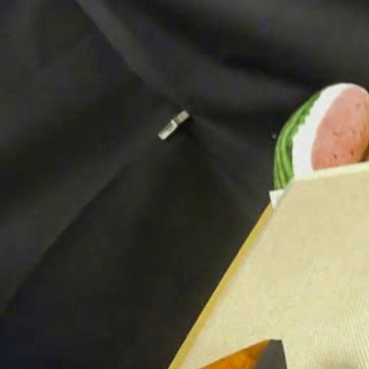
<question>For the point at (251, 56) and the point at (363, 125), whose distance to the camera is larger?
A) the point at (251, 56) B) the point at (363, 125)</question>
<answer>A)</answer>
<question>The point at (135, 69) is less than 200cm from camera, true?
A) Yes B) No</question>
<answer>A)</answer>
<question>Quick sanity check: the point at (100, 359) more than 60cm out from the camera?
A) Yes B) No</question>
<answer>A)</answer>
<question>So how far away from us is the point at (185, 154) in this picture?
A) 184.4cm B) 125.2cm</question>
<answer>B)</answer>
<question>Could you figure out which of the point at (211, 35) and the point at (132, 52) is farther away?
A) the point at (132, 52) B) the point at (211, 35)</question>
<answer>A)</answer>
<question>Find the distance between the point at (100, 359) and the point at (363, 125).
A) 96.4cm B) 49.6cm</question>
<answer>A)</answer>
<question>how far is the point at (251, 56) from the point at (185, 154) in real life
A) 58.7cm B) 40.4cm C) 19.2cm D) 27.9cm</question>
<answer>B)</answer>
